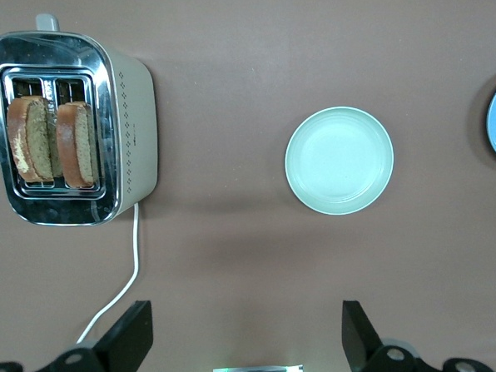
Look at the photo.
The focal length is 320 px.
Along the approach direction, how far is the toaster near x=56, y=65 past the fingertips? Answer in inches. 9.6 inches
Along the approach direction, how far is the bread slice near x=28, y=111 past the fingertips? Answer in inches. 8.6 inches
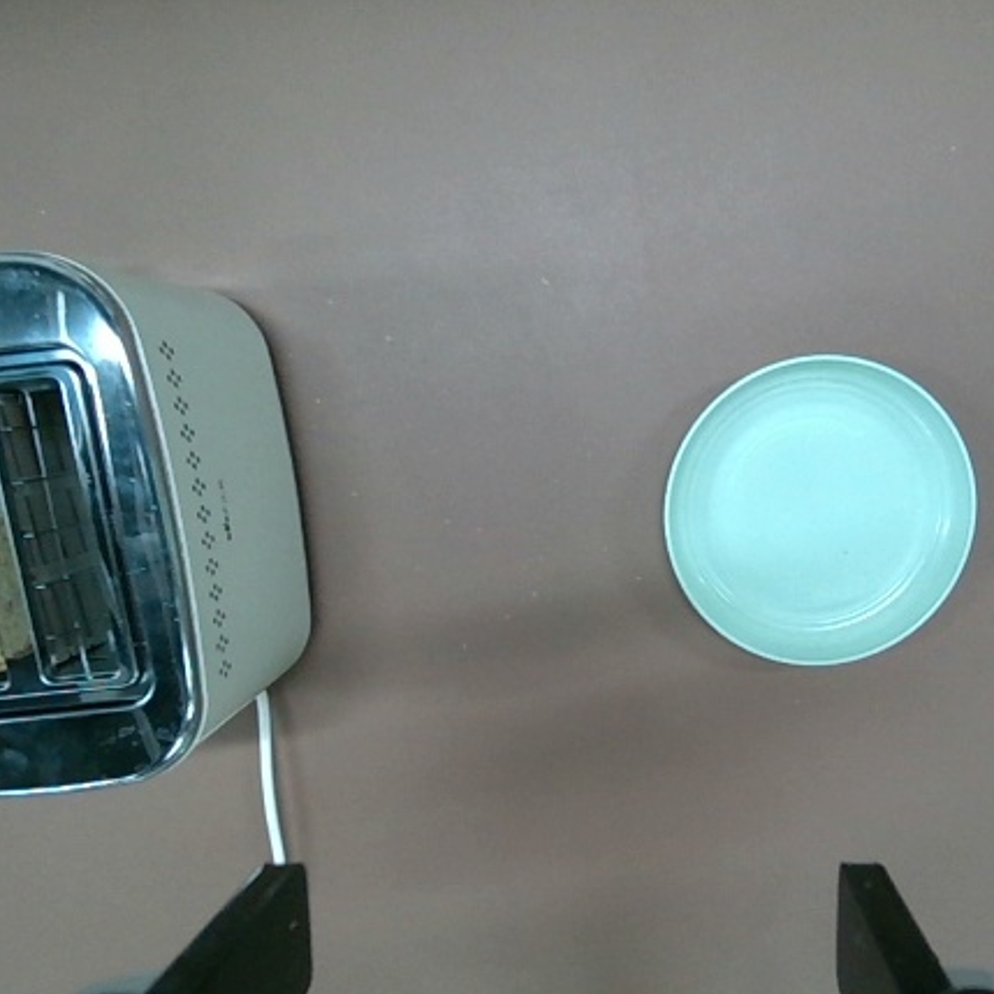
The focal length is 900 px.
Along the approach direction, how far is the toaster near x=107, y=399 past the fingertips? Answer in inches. 9.5 inches
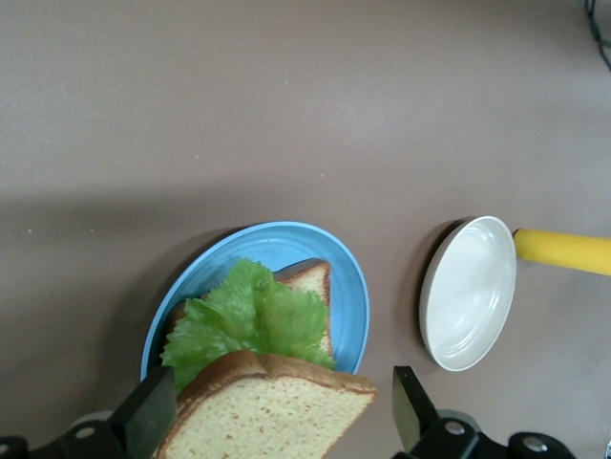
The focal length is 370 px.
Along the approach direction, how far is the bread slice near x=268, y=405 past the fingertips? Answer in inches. 2.9 inches
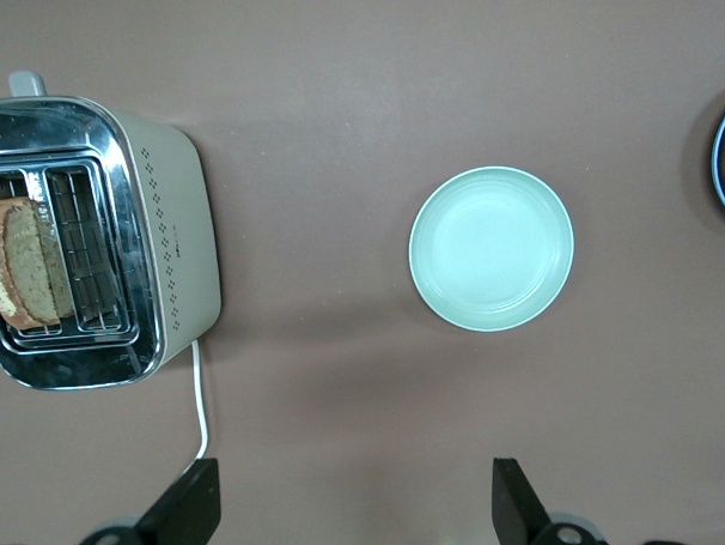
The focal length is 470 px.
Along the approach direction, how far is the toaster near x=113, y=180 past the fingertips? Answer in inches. 8.9 inches
